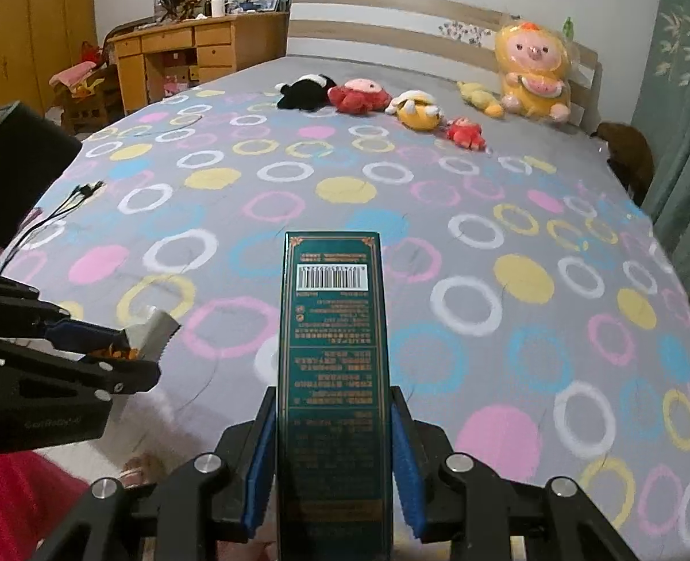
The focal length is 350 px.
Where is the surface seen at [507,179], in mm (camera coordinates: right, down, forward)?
(408, -262, 800)

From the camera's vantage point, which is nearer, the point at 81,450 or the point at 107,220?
the point at 81,450

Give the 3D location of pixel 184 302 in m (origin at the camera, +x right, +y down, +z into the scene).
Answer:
(-0.203, 0.025, 0.415)

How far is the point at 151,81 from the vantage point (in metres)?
1.899

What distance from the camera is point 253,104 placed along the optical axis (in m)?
1.075

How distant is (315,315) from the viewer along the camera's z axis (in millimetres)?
114

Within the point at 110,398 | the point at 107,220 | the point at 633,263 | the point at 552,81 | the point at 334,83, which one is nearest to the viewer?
the point at 110,398

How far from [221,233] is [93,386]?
0.439 m

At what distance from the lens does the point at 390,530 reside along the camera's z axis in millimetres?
85

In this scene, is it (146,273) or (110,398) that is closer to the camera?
(110,398)

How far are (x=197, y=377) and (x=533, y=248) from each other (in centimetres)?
58.1

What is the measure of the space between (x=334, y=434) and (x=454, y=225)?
56.2 centimetres

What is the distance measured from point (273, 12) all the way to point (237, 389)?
7.299 feet

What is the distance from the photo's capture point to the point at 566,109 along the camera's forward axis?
1.260m

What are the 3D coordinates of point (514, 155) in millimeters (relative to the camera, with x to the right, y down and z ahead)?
(518, -393, 951)

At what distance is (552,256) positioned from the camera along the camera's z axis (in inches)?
22.59

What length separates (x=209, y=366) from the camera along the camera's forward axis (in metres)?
0.353

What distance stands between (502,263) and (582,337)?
0.178 m

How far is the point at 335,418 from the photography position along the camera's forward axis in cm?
9.9

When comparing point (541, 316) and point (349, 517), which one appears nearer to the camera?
point (349, 517)

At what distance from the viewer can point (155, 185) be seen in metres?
0.636

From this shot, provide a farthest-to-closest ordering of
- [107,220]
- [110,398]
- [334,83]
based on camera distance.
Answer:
[334,83], [107,220], [110,398]

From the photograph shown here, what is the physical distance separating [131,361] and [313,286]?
112 mm
